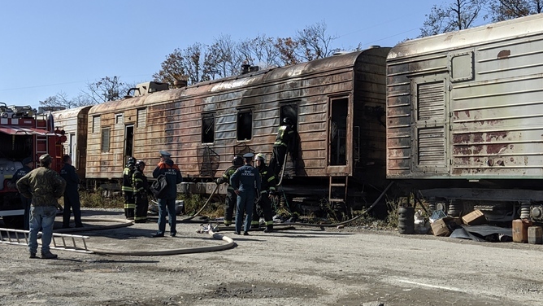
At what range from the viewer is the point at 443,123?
13717mm

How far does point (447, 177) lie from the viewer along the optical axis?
13.5 metres

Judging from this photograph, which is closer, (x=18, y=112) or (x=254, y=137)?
(x=18, y=112)

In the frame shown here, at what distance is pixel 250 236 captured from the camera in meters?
13.5

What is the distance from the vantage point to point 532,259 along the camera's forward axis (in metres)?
9.78

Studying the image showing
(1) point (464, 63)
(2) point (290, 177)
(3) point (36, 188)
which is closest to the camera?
(3) point (36, 188)

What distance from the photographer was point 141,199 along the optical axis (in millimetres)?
16801

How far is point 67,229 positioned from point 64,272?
591cm

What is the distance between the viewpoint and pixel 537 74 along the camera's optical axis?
12254 millimetres

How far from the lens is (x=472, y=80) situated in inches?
521

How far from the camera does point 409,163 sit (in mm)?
14295

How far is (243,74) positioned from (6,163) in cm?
746

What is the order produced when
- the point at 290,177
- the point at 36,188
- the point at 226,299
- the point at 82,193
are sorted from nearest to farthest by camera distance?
the point at 226,299 → the point at 36,188 → the point at 290,177 → the point at 82,193

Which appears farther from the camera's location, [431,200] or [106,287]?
[431,200]

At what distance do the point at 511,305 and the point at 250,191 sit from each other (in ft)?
25.2

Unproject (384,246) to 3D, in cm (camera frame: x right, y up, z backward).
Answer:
(185, -153, -1142)

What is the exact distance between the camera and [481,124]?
13.1 meters

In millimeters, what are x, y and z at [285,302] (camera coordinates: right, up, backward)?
(134, -1429, -6678)

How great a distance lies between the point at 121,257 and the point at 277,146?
7.21 metres

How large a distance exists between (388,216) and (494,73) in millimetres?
4218

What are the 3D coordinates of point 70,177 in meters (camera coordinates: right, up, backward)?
(-4.40, -0.52, -15.08)

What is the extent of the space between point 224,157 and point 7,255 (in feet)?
29.5

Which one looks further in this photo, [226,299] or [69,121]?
[69,121]
